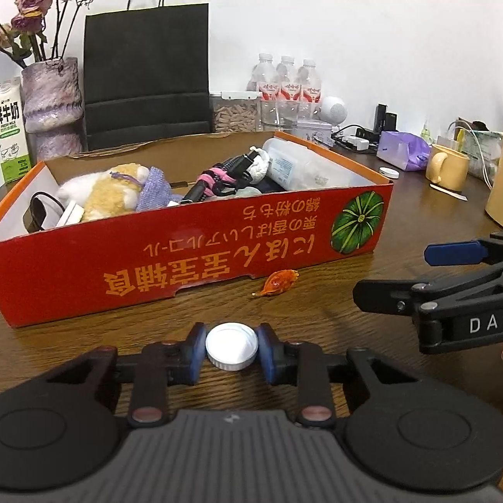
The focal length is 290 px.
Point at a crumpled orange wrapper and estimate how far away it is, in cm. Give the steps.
Pixel: (276, 282)
Edges: (252, 295), (298, 272)
Size in pixels = sqrt((298 - 252)^2 + (295 - 272)^2) = 51 px
True size: about 3.8 cm
Distance = focal length * true size / size in pixels = 290 * 3.8 / 51 = 21.6 cm
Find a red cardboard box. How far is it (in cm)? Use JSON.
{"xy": [157, 255], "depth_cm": 17.2}
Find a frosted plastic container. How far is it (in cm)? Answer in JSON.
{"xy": [293, 163], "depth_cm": 24.9}
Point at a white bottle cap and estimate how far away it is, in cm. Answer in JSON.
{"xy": [231, 346], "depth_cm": 15.1}
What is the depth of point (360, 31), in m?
0.579
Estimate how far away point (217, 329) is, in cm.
15.8
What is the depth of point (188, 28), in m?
0.419
